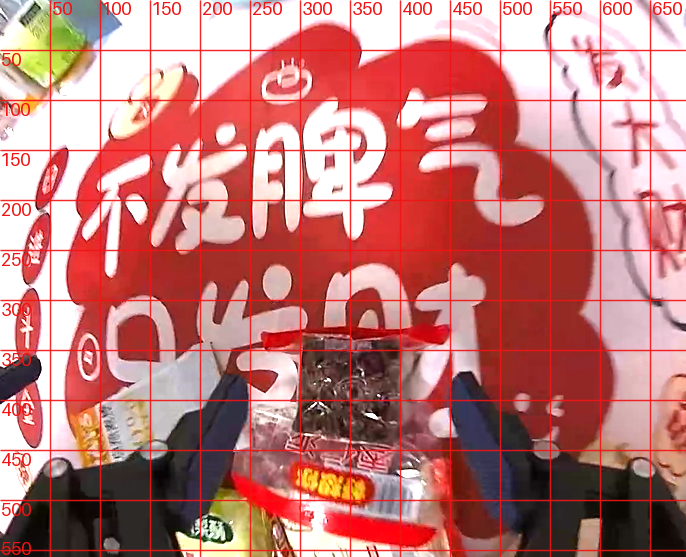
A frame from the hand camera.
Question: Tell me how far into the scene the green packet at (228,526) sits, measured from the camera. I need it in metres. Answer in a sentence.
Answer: The distance from the camera to the green packet at (228,526) comes out to 0.132 m.

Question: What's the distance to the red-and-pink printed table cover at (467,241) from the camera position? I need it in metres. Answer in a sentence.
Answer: From the lens, the red-and-pink printed table cover at (467,241) is about 0.155 m away.

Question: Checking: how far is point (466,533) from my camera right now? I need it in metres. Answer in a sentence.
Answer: Relative to the camera, point (466,533) sits at a depth of 0.126 m.

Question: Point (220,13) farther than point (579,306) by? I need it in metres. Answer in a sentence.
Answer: In this image, point (220,13) is behind point (579,306) by roughly 0.100 m.

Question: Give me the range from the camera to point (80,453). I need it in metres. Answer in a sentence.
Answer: From the lens, point (80,453) is about 0.157 m away.

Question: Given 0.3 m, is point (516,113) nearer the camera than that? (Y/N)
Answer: Y

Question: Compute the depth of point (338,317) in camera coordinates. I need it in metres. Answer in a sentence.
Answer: Point (338,317) has a depth from the camera of 0.161 m.

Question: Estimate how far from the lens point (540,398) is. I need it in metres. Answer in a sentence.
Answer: The z-distance from the camera to point (540,398) is 0.133 m.

